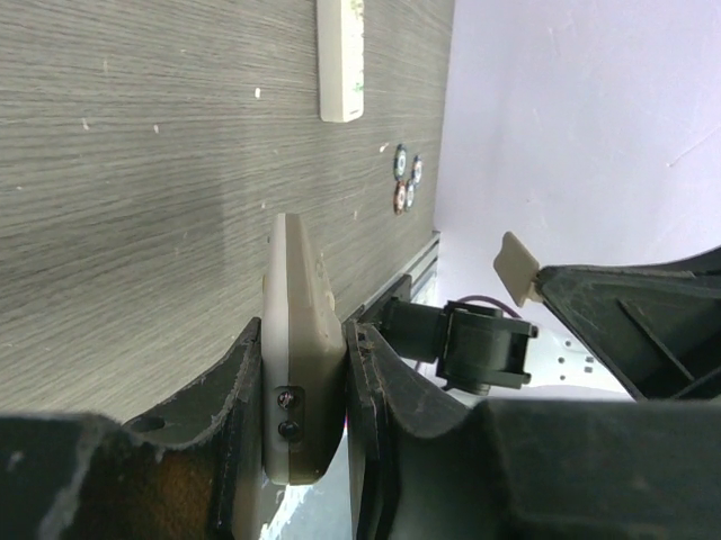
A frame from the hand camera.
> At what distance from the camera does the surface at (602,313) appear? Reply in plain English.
Seen from the camera, the surface at (602,313) lies at a depth of 9.2 in.
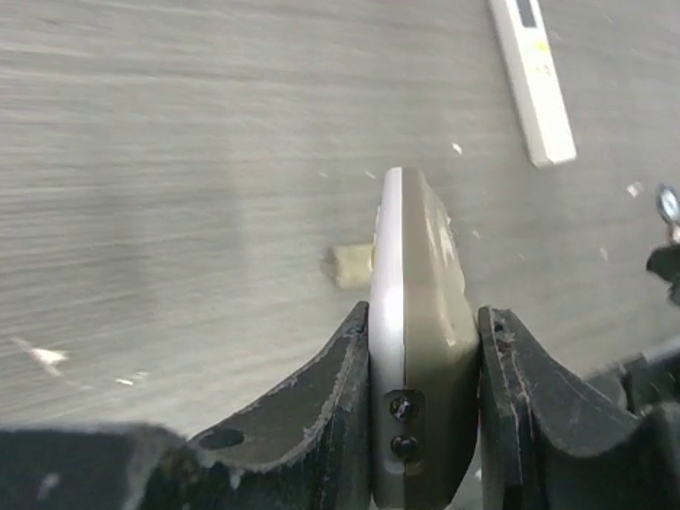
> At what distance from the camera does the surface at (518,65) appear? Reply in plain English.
Seen from the camera, the surface at (518,65) lies at a depth of 18.3 in.
